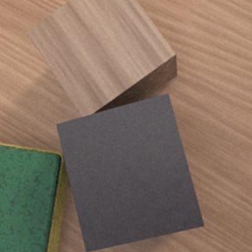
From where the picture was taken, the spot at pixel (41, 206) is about 189 mm away.
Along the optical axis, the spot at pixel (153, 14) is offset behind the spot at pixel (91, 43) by 46 mm.
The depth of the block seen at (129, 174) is 150 mm.
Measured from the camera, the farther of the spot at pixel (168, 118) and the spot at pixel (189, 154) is the spot at pixel (189, 154).
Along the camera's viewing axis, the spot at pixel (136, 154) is 151 mm out.
